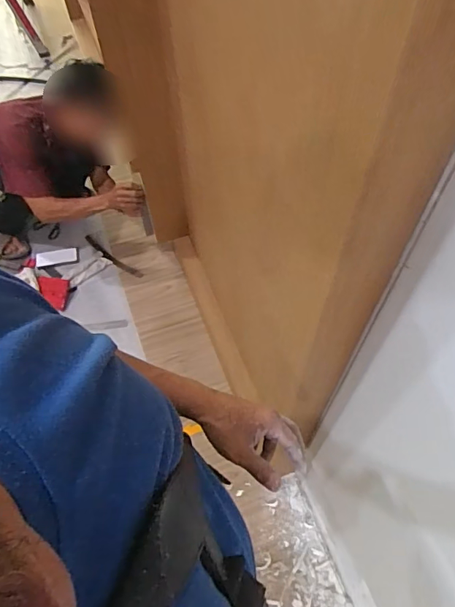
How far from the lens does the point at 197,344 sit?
1.66m

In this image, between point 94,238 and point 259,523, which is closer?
point 259,523

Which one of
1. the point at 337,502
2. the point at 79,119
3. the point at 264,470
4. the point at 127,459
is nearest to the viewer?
the point at 127,459

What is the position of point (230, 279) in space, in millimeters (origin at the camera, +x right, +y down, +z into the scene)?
(11, -78, 1540)

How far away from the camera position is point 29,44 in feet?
7.96

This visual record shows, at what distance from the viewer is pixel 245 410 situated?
534 millimetres

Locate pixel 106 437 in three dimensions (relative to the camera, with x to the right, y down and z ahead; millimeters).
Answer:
(-71, 80, 275)

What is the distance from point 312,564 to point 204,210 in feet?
3.71

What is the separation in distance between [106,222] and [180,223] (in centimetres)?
37.3

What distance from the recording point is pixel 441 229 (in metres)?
0.42

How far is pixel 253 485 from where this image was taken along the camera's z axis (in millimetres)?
1373

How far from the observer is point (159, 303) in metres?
1.72

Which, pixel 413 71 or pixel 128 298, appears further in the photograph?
pixel 128 298

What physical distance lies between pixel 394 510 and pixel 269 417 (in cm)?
37.5

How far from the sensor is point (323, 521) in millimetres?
1310

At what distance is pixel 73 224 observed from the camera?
1856 millimetres

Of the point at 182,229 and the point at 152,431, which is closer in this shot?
the point at 152,431

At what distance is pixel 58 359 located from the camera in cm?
29.6

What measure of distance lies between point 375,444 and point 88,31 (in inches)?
90.44

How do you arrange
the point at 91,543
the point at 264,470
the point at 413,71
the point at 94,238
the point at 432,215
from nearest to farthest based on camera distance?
the point at 91,543 → the point at 413,71 → the point at 432,215 → the point at 264,470 → the point at 94,238

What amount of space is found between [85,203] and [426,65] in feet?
4.48

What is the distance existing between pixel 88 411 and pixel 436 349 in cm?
37.3

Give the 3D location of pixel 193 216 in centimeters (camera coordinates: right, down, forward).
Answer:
(-11.5, -29.7, 159.4)
